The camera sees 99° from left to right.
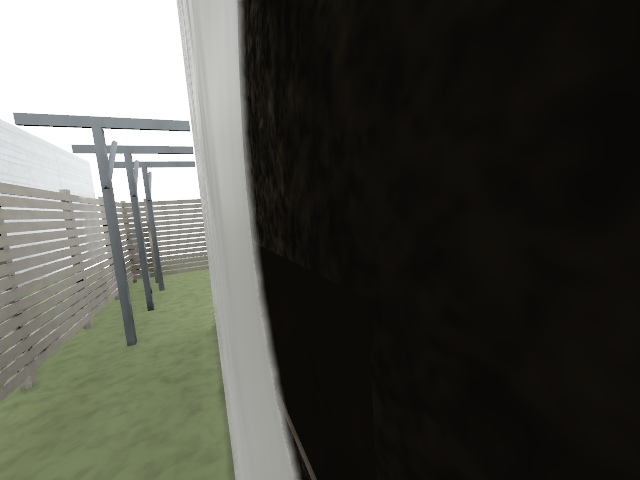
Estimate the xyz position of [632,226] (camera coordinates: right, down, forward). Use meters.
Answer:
(0.130, -0.006, 0.114)

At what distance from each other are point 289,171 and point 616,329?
1.573ft

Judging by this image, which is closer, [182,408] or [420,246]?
[420,246]

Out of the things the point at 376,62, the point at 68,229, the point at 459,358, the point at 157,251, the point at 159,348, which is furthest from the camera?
the point at 157,251

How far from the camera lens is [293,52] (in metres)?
0.44

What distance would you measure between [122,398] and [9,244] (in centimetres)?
180.6

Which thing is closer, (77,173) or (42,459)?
(42,459)

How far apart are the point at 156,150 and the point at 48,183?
8.13m

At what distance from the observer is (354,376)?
36.9 centimetres

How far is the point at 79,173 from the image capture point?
11.96 metres

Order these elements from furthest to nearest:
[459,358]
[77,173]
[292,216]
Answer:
[77,173], [292,216], [459,358]

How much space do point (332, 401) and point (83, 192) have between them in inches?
624.36

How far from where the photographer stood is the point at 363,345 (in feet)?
1.10

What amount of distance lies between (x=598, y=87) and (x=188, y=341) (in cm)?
401.2

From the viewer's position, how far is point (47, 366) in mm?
3095

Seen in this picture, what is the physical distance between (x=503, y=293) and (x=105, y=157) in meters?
4.13

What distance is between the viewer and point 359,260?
0.32 meters

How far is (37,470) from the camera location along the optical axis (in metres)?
1.77

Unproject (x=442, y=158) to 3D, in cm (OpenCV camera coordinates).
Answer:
(8.8, -5.9, 19.8)

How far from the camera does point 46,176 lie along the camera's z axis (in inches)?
366.94

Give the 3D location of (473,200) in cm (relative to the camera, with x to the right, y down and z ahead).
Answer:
(10.0, -2.6, 17.9)

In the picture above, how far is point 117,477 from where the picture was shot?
66.20 inches

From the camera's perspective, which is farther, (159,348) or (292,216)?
(159,348)
